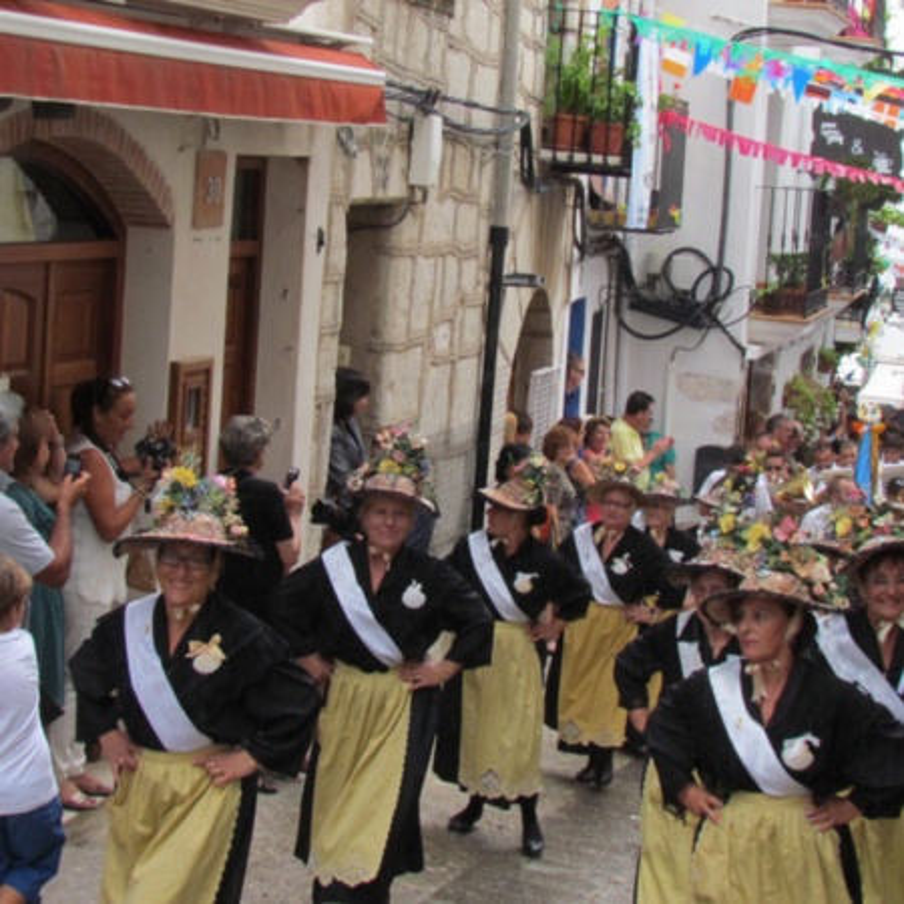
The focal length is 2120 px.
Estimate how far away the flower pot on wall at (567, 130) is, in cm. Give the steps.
Endpoints: (568, 113), (568, 152)
Actual size: about 28.3 cm
Size in pixels = 152 - 113 = 39 px
Distance = focal length * actual size / size in pixels = 2120 * 28.3 / 39 = 1538.4 cm
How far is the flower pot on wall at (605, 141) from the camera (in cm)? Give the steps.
Endpoints: (607, 121), (607, 156)
Actual size: about 24.9 cm
Size in pixels = 156 - 121 = 35 px
Distance = focal length * actual size / size in pixels = 2120 * 24.9 / 35 = 1508.2 cm
